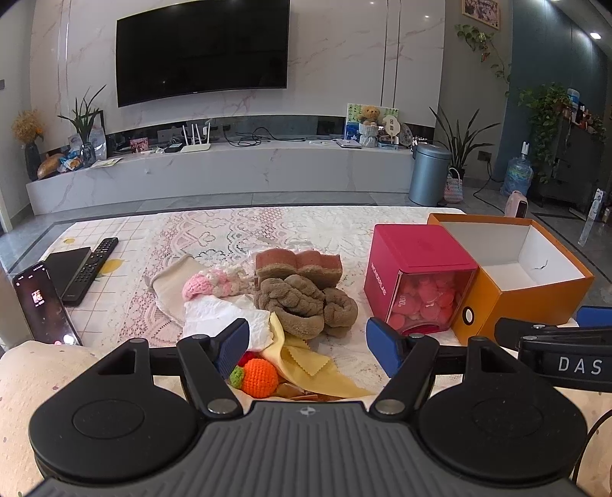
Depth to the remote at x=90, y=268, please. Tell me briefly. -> Depth: 44.6 centimetres.
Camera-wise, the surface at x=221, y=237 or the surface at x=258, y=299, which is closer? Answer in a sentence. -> The surface at x=258, y=299 is nearer the lens.
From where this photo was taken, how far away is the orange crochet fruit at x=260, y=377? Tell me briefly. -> About 25.7 centimetres.
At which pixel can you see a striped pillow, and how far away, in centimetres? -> I can't answer that: there isn't a striped pillow in the photo.
